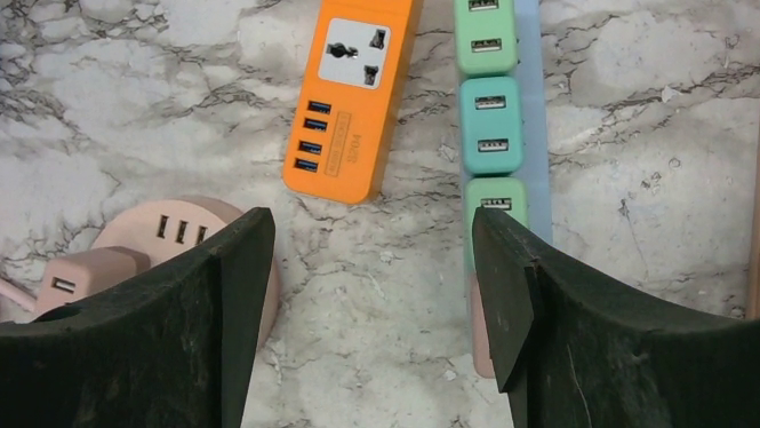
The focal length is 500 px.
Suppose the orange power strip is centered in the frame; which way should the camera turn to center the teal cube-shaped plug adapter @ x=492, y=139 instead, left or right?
right
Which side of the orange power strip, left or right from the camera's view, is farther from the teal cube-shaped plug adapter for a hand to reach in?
left
